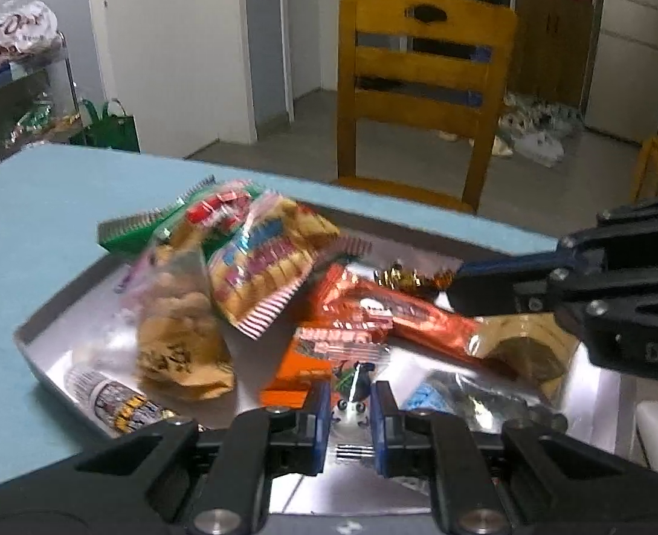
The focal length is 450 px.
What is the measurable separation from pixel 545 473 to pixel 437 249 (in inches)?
7.69

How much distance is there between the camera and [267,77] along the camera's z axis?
90.05 inches

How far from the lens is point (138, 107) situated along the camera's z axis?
1.756 meters

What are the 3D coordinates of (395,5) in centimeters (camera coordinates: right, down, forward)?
(14.4, -58.9, 87.5)

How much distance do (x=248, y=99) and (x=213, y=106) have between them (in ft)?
0.637

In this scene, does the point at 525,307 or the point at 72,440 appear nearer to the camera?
the point at 525,307

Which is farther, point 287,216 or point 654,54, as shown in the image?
point 654,54

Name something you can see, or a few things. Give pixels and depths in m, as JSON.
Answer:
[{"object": "brown chocolate tube", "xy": [122, 399], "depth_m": 0.192}, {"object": "grey metal tray", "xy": [29, 342], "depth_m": 0.212}, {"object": "prawn cracker bag", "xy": [267, 254], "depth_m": 0.221}, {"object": "small wrapped candy", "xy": [352, 393], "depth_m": 0.143}, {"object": "peanut bag", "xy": [183, 339], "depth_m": 0.192}]

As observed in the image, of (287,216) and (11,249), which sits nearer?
(287,216)

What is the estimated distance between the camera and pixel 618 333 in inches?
3.99

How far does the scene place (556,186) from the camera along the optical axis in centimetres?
196.4

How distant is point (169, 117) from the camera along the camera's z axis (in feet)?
6.413

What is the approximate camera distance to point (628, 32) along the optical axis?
2.082 metres

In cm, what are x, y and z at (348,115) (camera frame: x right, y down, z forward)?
(4.6, -36.4, 103.1)

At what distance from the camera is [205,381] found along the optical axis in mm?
192

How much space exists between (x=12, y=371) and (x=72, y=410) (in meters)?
0.085

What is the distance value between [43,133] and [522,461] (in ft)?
4.762

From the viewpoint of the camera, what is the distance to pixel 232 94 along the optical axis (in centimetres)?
217.5
